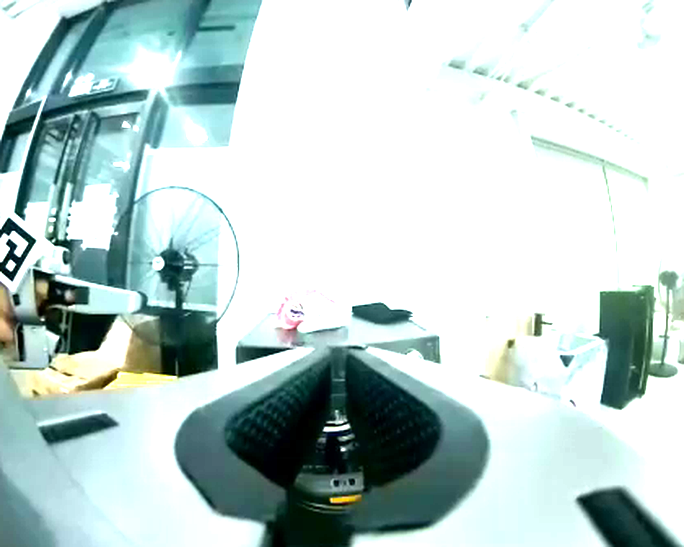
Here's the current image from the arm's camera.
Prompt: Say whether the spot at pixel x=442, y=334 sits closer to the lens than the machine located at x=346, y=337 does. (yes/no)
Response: No

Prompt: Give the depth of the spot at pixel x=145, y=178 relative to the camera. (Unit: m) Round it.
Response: Approximately 1.7 m

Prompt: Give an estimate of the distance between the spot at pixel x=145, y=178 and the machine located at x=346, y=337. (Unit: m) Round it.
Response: Approximately 2.1 m

